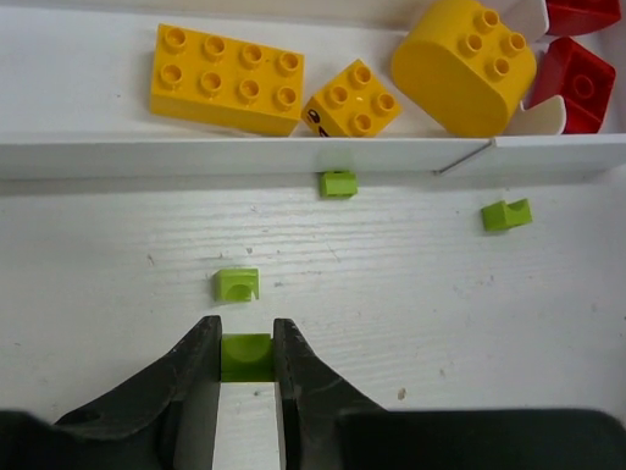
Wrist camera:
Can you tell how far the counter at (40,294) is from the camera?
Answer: Maybe 19.0 centimeters.
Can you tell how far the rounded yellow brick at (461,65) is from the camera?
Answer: Maybe 20.8 centimeters.
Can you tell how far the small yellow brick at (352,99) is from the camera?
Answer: Maybe 21.2 centimeters.
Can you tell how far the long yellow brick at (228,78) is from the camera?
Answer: Maybe 19.8 centimeters.
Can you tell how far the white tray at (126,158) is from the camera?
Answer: Maybe 18.3 centimeters.
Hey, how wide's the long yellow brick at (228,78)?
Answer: Just about 3.5 centimeters.
